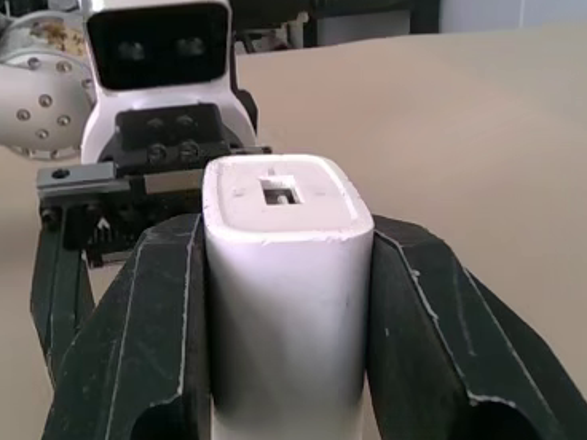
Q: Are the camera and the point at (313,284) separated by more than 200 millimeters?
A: No
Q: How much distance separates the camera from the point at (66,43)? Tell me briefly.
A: Roughly 262 millimeters.
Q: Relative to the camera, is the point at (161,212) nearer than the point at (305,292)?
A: No
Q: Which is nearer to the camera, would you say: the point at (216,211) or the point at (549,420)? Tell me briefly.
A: The nearer one is the point at (549,420).
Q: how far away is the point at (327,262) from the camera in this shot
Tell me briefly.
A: Maybe 79 millimeters.
